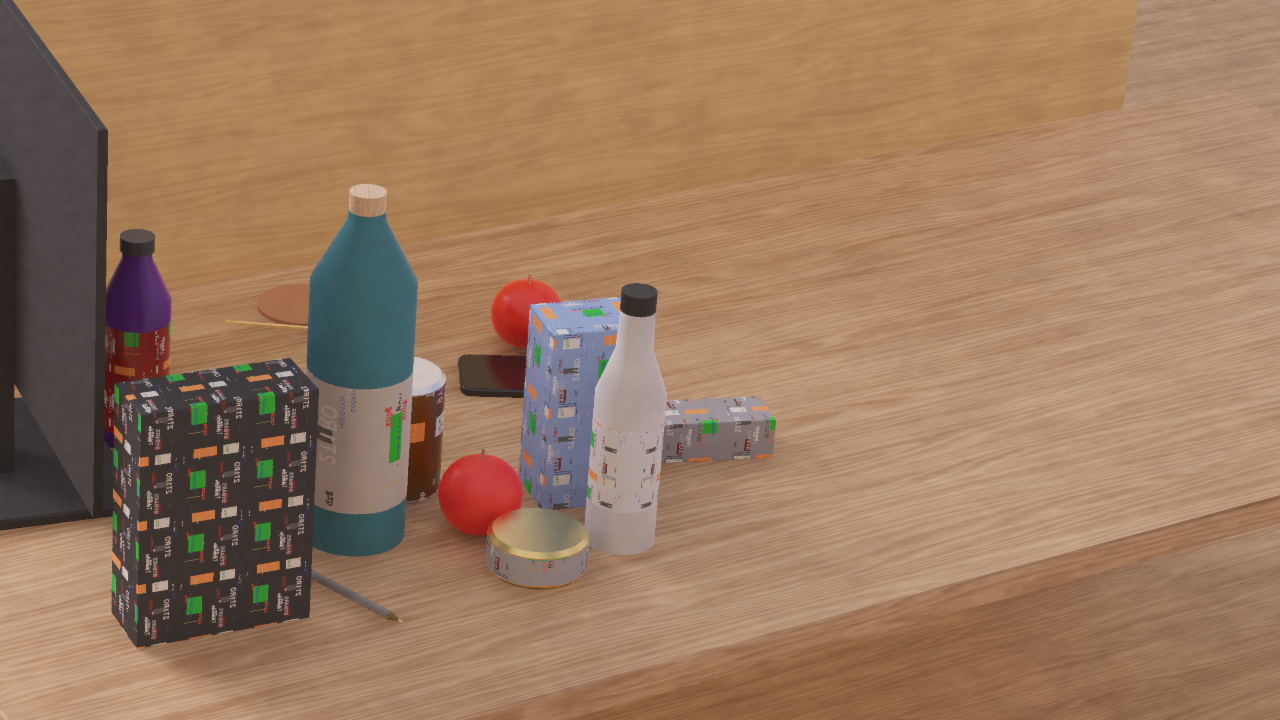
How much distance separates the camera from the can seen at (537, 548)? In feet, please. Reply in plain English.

Roughly 9.7ft from the viewpoint.

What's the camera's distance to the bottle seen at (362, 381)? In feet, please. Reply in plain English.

I'd say 9.6ft.

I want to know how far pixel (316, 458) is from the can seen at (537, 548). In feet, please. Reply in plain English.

Approximately 0.6ft.

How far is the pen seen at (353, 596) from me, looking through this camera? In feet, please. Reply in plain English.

Somewhere near 9.6ft.

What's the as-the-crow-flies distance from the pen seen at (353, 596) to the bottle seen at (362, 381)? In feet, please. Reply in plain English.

Just about 0.6ft.

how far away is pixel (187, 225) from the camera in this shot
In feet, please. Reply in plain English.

Approximately 12.0ft.

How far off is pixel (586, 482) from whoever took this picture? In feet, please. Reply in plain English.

I'd say 10.2ft.

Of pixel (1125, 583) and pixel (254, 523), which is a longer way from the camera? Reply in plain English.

Pixel (1125, 583), I'd say.

